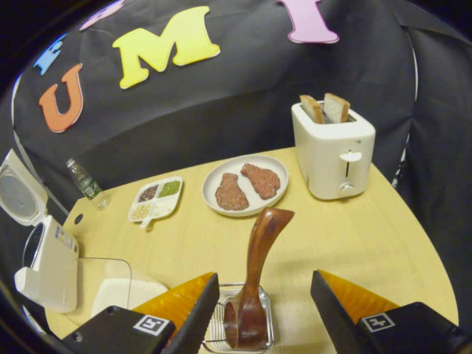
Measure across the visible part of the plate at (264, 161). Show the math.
True span ≈ 20.6 cm
Opposite edges: (202, 196), (288, 175)
Span in pixels = √((288 − 202)² + (196 − 175)²) = 89 px
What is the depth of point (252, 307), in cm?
15.7
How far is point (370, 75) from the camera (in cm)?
47.0
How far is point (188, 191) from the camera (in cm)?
48.5
